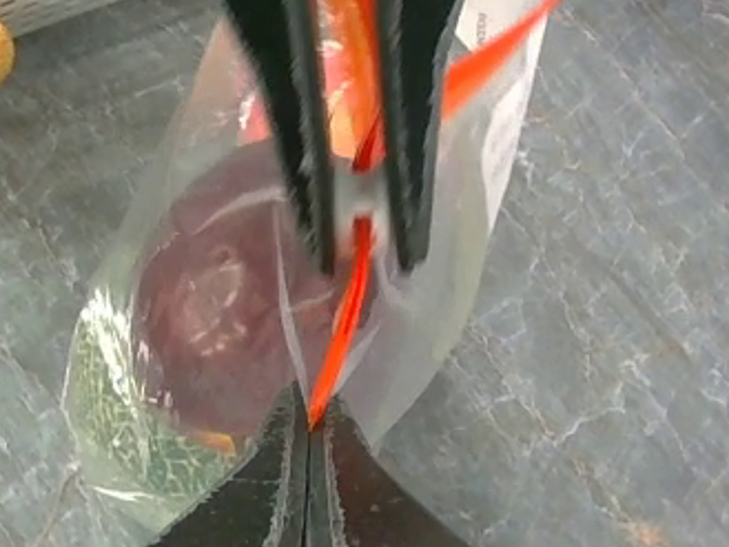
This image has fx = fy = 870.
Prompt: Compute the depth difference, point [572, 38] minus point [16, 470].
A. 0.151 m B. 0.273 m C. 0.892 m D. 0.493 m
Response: A

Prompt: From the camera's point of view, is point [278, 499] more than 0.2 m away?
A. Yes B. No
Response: B

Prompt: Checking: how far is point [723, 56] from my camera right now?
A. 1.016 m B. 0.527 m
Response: B

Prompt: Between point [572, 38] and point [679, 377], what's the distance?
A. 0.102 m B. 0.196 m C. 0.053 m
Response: B

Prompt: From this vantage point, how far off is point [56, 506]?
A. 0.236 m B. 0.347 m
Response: B

